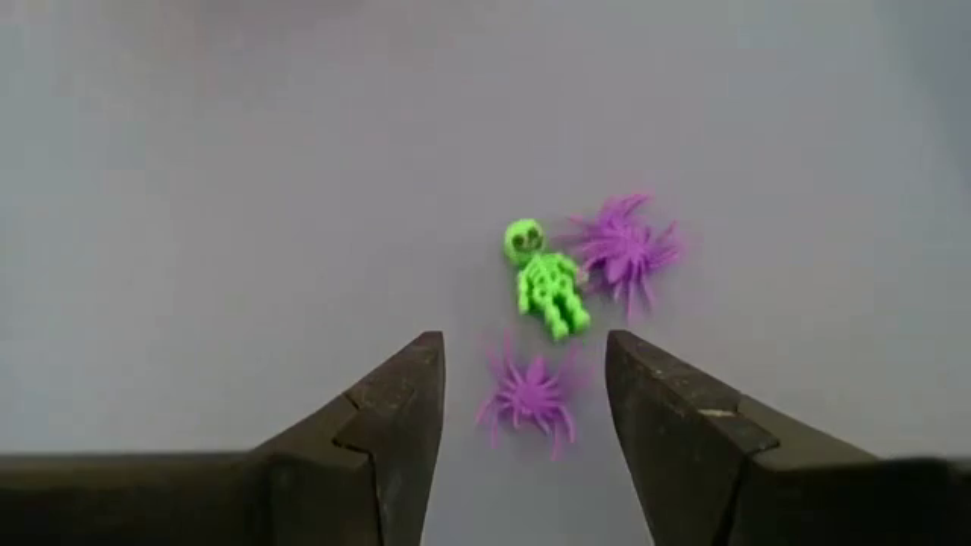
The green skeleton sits 3.3cm from the gripper's fingertips.
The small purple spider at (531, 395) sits 2.7cm from the gripper's fingertips.
